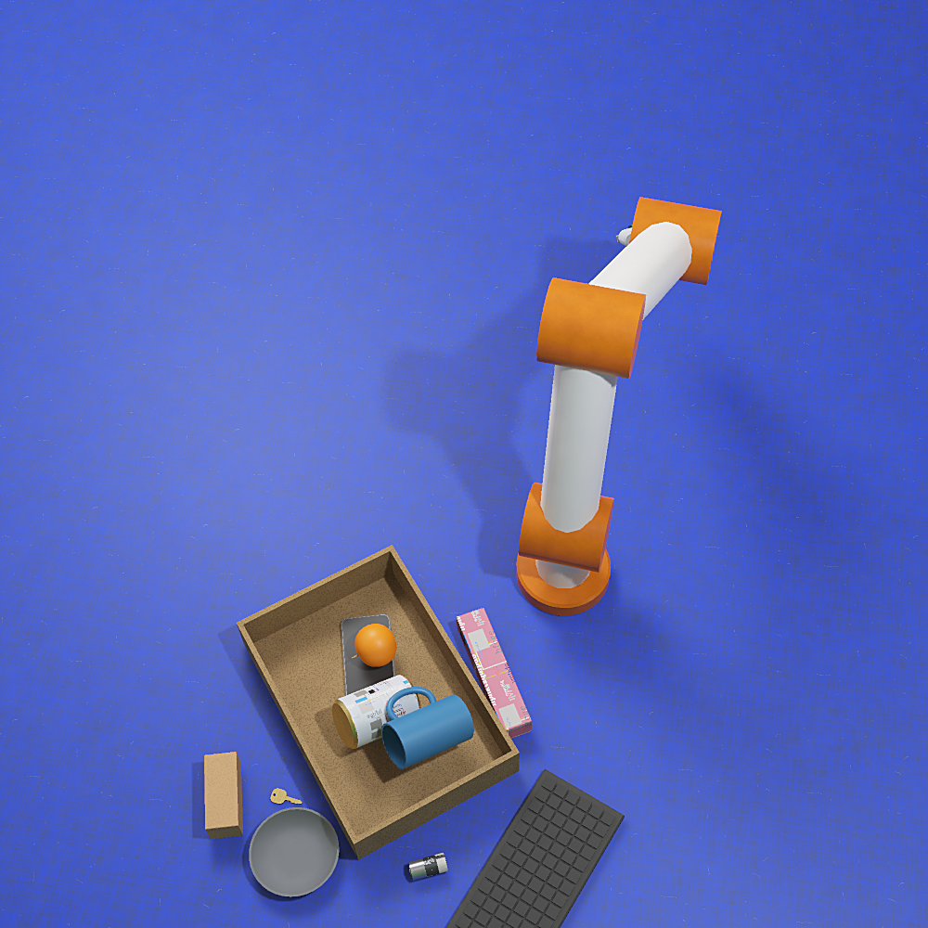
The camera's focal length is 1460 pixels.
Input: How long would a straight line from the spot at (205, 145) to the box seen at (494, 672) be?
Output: They're about 1.22 m apart.
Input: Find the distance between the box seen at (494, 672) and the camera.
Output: The box seen at (494, 672) sits about 2.14 m away.
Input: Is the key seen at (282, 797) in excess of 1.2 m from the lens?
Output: Yes
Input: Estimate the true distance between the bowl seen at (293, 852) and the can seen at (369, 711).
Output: The distance is about 0.22 m.
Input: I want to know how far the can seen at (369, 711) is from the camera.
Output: About 2.06 m from the camera.
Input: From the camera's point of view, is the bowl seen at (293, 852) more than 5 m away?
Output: No
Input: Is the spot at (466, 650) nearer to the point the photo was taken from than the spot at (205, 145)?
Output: Yes
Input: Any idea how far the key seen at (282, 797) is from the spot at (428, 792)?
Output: Close to 0.21 m.
